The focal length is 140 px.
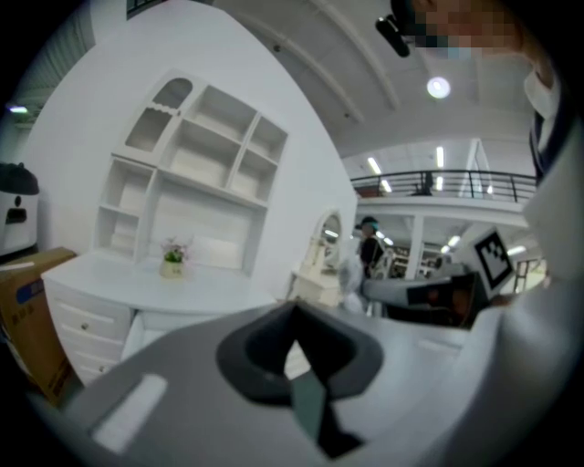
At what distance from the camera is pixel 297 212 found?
1377 millimetres

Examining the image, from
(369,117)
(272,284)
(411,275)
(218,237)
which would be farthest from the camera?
(369,117)

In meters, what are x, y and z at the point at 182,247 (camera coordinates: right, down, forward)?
(-0.514, 0.064, 0.536)

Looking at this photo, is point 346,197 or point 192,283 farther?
point 346,197

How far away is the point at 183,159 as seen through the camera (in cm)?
70.8

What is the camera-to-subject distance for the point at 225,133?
2.758 feet

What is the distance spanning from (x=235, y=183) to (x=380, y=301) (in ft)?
3.583

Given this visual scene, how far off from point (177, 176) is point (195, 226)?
0.359 meters

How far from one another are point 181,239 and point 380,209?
4.373m

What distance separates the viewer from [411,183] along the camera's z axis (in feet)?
11.336

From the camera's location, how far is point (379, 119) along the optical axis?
3.419 meters

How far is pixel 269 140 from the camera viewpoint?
105.0 centimetres

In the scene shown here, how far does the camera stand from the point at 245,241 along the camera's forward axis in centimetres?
106.0

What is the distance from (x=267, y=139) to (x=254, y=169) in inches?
11.72

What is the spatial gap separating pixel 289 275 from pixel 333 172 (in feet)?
4.648

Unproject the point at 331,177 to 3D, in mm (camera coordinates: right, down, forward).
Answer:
(509, -745, 1699)

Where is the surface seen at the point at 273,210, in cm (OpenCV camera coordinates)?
(-17.1, -20.7, 117.9)

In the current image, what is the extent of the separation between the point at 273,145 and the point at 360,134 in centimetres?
512.2

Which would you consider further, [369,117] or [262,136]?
[369,117]

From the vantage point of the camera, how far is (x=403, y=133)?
3372 millimetres

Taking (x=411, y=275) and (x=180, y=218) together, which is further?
(x=411, y=275)

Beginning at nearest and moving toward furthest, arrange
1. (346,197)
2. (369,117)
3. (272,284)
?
(272,284)
(346,197)
(369,117)

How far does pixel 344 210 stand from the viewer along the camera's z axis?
1984mm
